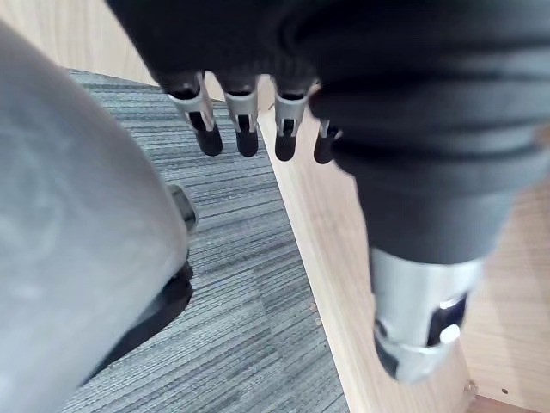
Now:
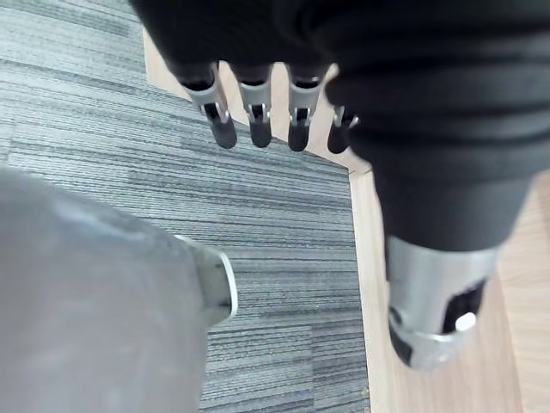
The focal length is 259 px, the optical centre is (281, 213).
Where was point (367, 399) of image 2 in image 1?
[316, 312]
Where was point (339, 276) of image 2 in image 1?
[268, 218]
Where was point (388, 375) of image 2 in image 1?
[327, 287]
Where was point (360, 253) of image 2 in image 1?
[284, 191]
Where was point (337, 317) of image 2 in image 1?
[275, 254]
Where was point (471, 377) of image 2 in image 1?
hidden
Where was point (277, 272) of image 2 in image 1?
[205, 230]
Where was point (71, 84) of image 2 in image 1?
out of view
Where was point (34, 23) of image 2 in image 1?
out of view
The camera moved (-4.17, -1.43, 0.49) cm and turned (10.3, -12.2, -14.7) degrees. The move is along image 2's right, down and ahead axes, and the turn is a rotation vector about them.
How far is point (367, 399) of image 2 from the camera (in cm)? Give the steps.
Match in image 1: (316, 312)
Lens distortion: small
With the camera's turn undone = (316, 312) rotated by (-10.3, 12.2, 14.7) degrees = (343, 390)
Disparity in x = 343 - 367 = -24 px
Pixels from centre = 343 - 281 = 62 px
Depth = (focal length * move right - pixels from centre * move ahead) / disparity = (259 * (-4.17) - 62 * 0.49) / (-24) = (-1080.03 - 30.38) / (-24) = -1110.41 / (-24) = 46.3 cm
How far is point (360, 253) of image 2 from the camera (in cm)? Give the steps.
Match in image 1: (284, 191)
Lens distortion: small
With the camera's turn undone = (284, 191) rotated by (-10.3, 12.2, 14.7) degrees = (339, 246)
Disparity in x = 339 - 360 = -21 px
Pixels from centre = 339 - 281 = 58 px
Depth = (focal length * move right - pixels from centre * move ahead) / disparity = (259 * (-4.17) - 58 * 0.49) / (-21) = (-1080.03 - 28.42) / (-21) = -1108.45 / (-21) = 52.8 cm
